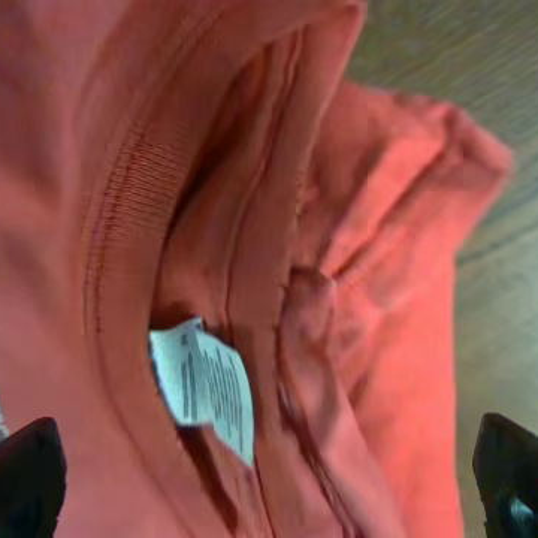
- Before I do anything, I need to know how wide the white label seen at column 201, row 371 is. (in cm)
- 3.3 centimetres
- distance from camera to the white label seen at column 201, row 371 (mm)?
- 186 millimetres
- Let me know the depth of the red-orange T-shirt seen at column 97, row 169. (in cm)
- 17.4 centimetres
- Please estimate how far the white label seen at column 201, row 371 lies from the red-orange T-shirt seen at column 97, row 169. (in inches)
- 3.3 inches
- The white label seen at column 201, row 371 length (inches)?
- 1.9 inches
